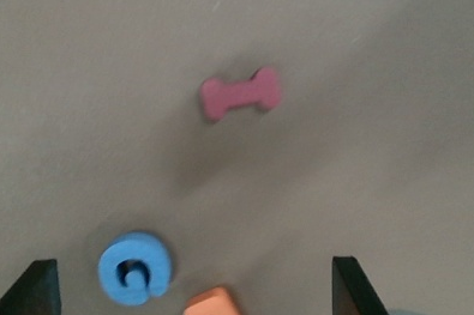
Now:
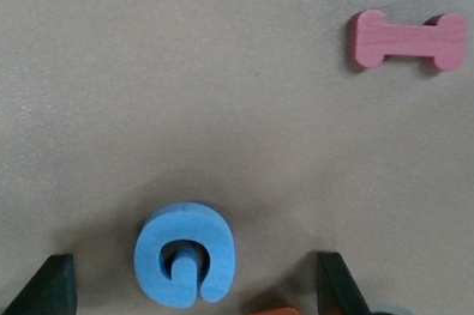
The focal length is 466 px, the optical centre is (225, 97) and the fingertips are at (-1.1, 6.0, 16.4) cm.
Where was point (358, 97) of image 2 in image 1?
[220, 138]
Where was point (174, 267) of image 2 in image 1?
[127, 278]
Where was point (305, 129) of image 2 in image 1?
[192, 168]
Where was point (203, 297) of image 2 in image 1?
[152, 294]
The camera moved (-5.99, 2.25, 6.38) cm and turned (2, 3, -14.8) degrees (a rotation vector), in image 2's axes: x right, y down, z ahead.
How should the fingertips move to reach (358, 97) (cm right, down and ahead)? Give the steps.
In image 1: (220, 138)
Lens distortion: small
Corrected for the turn = (220, 138) rotated by (-2, -3, 14.8) degrees = (183, 149)
Shift in x = 183 - 358 = -175 px
Pixels from centre = 183 - 225 = -42 px
Depth = (focal length * move right - pixels from centre * move ahead) / shift = (466 * (-5.99) - (-42) * 6.38) / (-175) = (-2791.34 - (-267.96)) / (-175) = -2523.38 / (-175) = 14.4 cm
Right of the camera = (x - centre x) * depth / focal length = (358 - 225) * 14.4 / 466 = 4.1 cm
Down from the camera = (y - centre y) * depth / focal length = (97 - 97) * 14.4 / 466 = 0.0 cm
From the fingertips = (right, down, depth) - fingertips = (4.1, 0.0, 14.4) - (-1.1, 6.0, 16.4) = (5.2, -6.0, -2.0) cm
Between the fingers? no
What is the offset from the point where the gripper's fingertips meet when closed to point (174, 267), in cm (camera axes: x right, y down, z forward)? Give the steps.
In image 1: (127, 278)
Lens distortion: small
Corrected for the turn = (127, 278) rotated by (-2, -3, 14.8) degrees = (53, 264)
Shift in x = 53 - 174 = -121 px
Pixels from centre = 53 - 225 = -172 px
Depth = (focal length * move right - pixels from centre * move ahead) / shift = (466 * (-5.99) - (-172) * 6.38) / (-121) = (-2791.34 - (-1097.36)) / (-121) = -1693.98 / (-121) = 14.0 cm
Right of the camera = (x - centre x) * depth / focal length = (174 - 225) * 14.0 / 466 = -1.5 cm
Down from the camera = (y - centre y) * depth / focal length = (267 - 97) * 14.0 / 466 = 5.1 cm
From the fingertips = (right, down, depth) - fingertips = (-1.5, 5.1, 14.0) - (-1.1, 6.0, 16.4) = (-0.4, -0.9, -2.4) cm
Between the fingers? maybe
